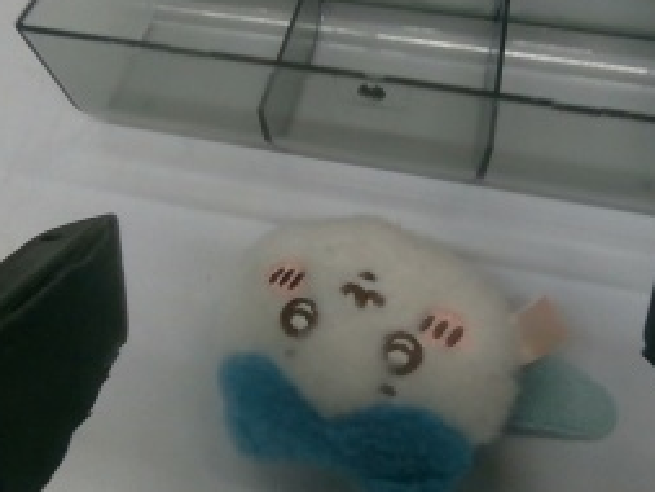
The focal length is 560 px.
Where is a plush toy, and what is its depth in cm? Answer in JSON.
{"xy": [379, 379], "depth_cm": 10.8}
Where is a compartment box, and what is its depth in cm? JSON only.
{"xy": [539, 47], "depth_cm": 17.8}
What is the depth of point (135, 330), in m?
0.148
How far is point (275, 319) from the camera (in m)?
0.115
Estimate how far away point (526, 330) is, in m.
0.121
